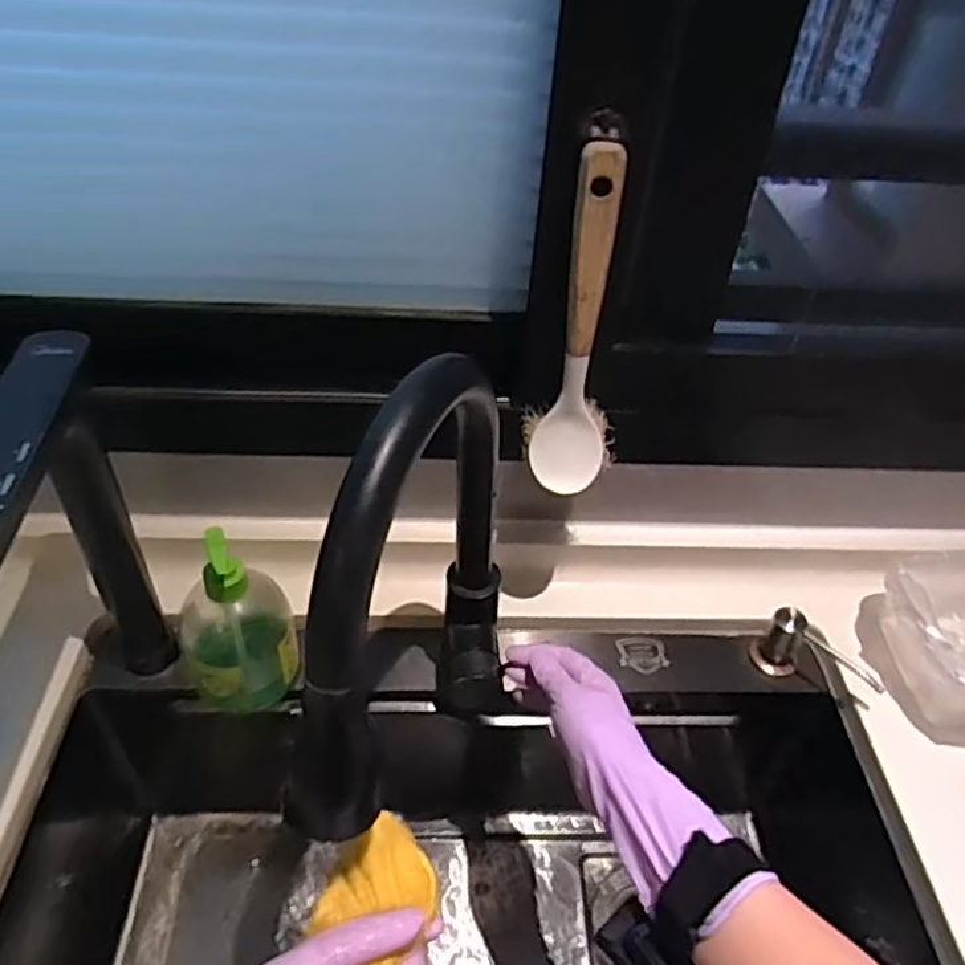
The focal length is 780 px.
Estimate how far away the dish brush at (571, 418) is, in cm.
53.3
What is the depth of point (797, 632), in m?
0.65
